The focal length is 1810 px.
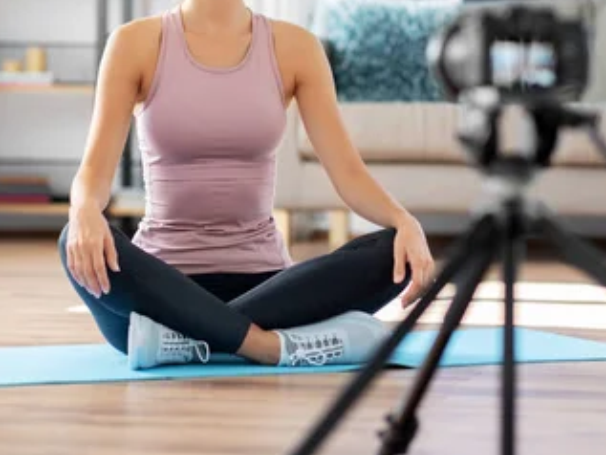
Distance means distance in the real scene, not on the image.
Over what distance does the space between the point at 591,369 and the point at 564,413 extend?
0.44 m

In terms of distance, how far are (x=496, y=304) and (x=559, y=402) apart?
1378 mm

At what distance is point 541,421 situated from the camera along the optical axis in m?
2.35

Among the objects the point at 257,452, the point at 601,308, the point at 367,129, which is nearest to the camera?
the point at 257,452

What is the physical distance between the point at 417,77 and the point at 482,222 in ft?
12.1

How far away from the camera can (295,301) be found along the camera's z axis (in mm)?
2777

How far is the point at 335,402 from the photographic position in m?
1.52

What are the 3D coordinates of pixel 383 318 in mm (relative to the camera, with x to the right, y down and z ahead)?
(164, 185, 3693)

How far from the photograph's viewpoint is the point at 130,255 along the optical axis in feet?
8.63

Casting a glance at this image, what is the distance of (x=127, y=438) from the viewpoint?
224 centimetres

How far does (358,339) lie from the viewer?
9.33ft

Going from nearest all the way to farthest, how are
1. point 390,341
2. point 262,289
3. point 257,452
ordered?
1. point 390,341
2. point 257,452
3. point 262,289

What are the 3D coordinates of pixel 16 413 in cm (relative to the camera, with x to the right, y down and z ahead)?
(-38, 25, 243)

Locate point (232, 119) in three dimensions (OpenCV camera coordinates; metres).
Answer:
(-0.11, -0.17, 2.81)

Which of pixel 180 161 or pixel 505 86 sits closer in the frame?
pixel 505 86

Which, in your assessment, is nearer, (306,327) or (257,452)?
(257,452)

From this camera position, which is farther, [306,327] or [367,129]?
[367,129]

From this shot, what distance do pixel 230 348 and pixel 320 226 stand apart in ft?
10.2

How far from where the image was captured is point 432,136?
491 centimetres

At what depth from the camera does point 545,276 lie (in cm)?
455

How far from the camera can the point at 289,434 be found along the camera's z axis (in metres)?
2.28

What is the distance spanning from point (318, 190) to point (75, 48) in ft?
4.39

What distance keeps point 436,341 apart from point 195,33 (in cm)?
112
